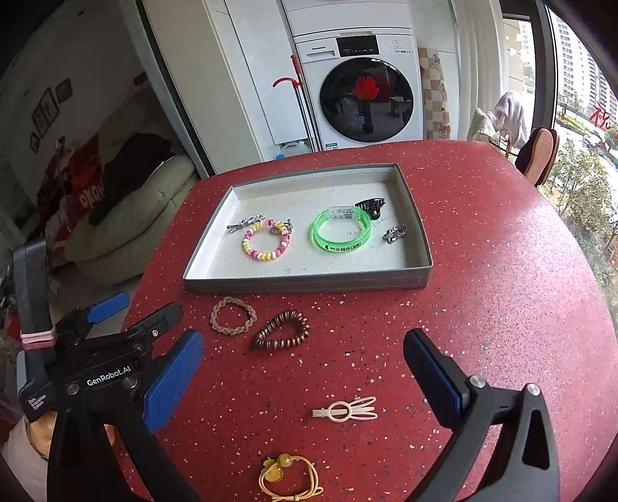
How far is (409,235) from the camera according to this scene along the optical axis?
0.897 feet

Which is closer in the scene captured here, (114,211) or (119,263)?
(114,211)

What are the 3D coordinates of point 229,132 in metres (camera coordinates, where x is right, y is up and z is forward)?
(-0.326, 0.589, 0.911)

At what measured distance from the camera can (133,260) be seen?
1.014 metres

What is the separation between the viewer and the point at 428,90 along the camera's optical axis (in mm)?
902

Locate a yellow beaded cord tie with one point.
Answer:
(287, 477)

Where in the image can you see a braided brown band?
(233, 316)

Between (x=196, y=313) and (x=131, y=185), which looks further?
(x=131, y=185)

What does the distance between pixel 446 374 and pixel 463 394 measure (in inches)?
0.47

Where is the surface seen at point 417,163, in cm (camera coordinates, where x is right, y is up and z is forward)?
(21.7, 18.8, 38.2)

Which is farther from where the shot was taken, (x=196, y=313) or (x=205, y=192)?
(x=205, y=192)

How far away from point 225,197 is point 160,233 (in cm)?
74.5

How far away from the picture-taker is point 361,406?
0.571 feet

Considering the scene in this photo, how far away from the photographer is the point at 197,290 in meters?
0.291

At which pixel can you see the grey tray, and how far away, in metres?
(309,283), 0.244 metres

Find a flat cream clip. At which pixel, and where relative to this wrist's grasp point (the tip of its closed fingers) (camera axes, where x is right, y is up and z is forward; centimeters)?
[346,409], offset (3.7, -8.9, 4.6)

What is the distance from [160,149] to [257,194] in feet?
3.578

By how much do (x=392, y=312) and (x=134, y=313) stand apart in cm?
38.1

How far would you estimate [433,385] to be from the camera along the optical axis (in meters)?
0.073

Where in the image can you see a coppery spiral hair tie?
(282, 330)

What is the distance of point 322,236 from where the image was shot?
0.310m

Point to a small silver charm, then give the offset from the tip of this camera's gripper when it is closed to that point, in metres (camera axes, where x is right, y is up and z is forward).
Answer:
(393,233), offset (0.110, 0.074, 0.146)

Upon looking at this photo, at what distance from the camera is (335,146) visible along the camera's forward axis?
1.217 meters
